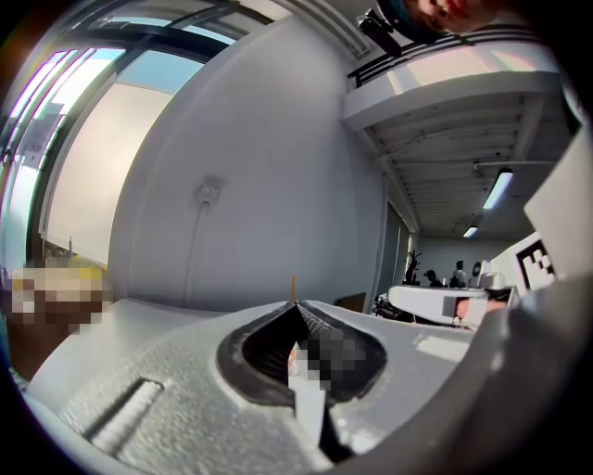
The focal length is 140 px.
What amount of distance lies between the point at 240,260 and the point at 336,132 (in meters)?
1.301

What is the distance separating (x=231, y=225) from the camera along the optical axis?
2.028 feet

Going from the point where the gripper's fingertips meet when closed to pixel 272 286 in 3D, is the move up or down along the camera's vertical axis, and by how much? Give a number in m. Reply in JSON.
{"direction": "down", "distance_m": 0.229}

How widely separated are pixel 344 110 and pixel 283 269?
162.8 centimetres

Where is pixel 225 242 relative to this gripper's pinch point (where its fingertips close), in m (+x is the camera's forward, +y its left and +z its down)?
(0.494, 0.340, -0.021)

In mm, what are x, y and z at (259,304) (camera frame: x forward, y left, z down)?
(695, 203, 373)

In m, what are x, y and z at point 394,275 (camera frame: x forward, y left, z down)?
(2.930, -2.336, 0.955)

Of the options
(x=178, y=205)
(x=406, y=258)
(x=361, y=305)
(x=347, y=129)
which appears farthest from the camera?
(x=406, y=258)

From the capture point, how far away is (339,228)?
1.109m

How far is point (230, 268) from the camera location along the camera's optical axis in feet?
2.019

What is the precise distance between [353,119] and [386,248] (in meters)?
2.256

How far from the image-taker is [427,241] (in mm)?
3844

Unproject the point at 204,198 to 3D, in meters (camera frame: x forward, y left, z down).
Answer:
(0.531, 0.403, -0.159)

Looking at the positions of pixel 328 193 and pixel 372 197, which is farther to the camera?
pixel 372 197

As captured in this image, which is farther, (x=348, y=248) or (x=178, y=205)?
(x=348, y=248)

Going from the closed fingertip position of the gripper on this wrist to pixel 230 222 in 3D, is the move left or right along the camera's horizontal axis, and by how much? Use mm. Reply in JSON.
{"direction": "left", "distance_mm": 322}

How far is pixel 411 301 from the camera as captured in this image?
107mm

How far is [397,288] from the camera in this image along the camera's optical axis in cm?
12.4

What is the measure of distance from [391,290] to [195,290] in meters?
0.700

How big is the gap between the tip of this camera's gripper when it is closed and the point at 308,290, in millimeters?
867

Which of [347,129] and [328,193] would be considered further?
[347,129]

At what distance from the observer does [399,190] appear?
2.115 m

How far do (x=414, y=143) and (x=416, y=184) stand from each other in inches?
43.28

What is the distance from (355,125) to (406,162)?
4.086 feet

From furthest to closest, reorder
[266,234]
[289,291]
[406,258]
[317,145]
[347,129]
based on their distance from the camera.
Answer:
[406,258] > [347,129] > [317,145] > [289,291] > [266,234]

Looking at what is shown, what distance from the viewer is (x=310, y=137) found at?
35.04 inches

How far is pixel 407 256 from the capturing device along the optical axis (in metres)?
3.888
